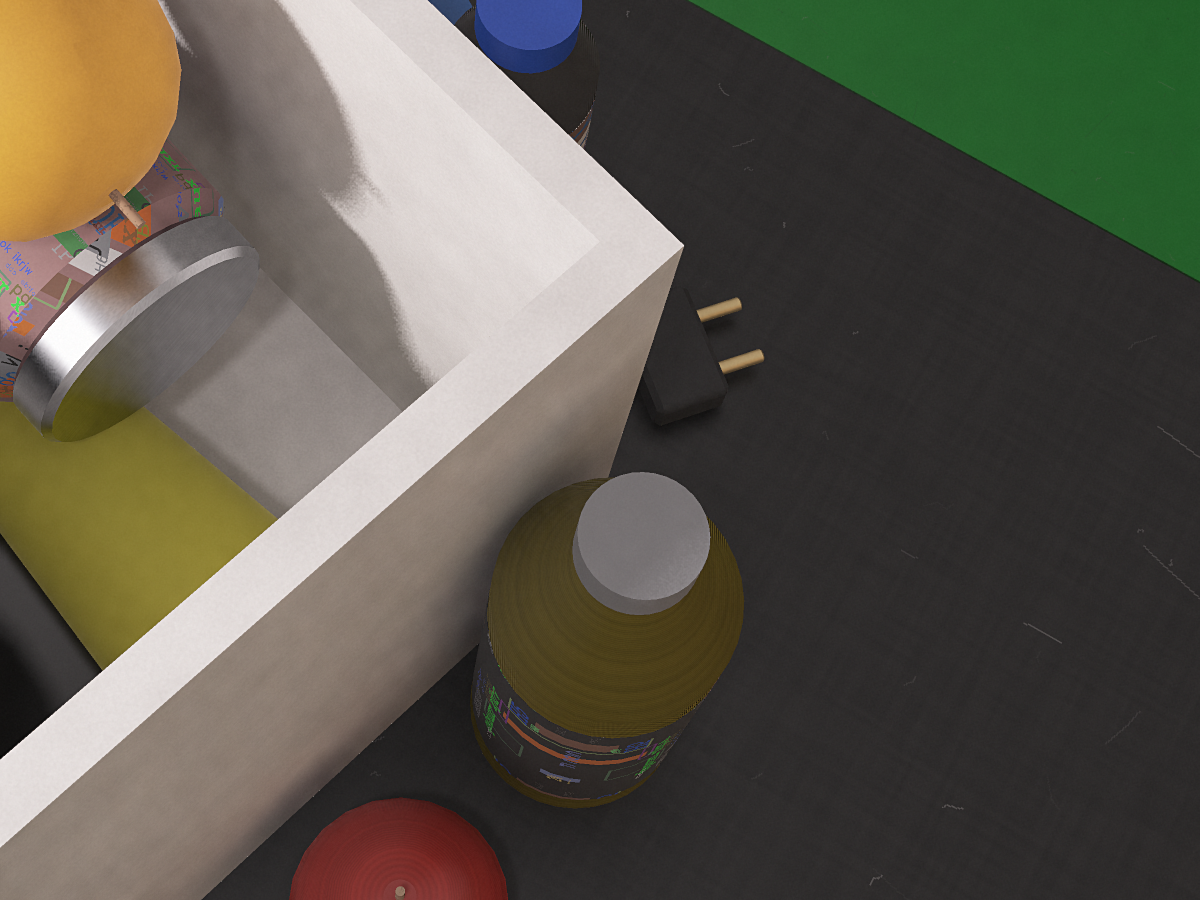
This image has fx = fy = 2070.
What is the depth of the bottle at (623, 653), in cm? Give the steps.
Real span ≈ 6.1 cm
Opposite edges: (495, 566), (699, 705)
Apparent span = √((699 - 495)² + (705 - 566)²) = 247 px
Depth = focal length · real span / apparent span = 2070 · 6.1 / 247 = 51.1 cm
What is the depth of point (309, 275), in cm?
62.5
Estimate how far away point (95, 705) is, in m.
0.395
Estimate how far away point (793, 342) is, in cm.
67.6
